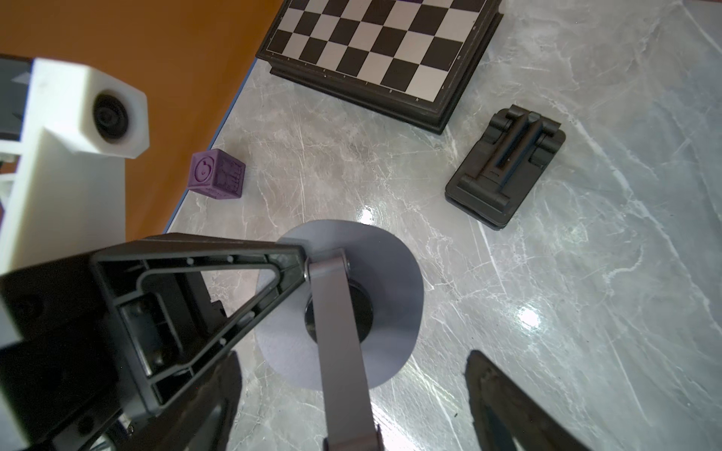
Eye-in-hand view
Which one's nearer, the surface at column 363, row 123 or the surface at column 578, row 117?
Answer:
surface at column 578, row 117
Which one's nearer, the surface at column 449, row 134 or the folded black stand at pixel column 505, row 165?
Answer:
folded black stand at pixel column 505, row 165
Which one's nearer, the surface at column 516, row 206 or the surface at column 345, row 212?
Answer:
surface at column 516, row 206
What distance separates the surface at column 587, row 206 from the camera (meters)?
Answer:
0.245
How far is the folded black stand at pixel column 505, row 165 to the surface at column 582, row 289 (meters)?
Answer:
0.127
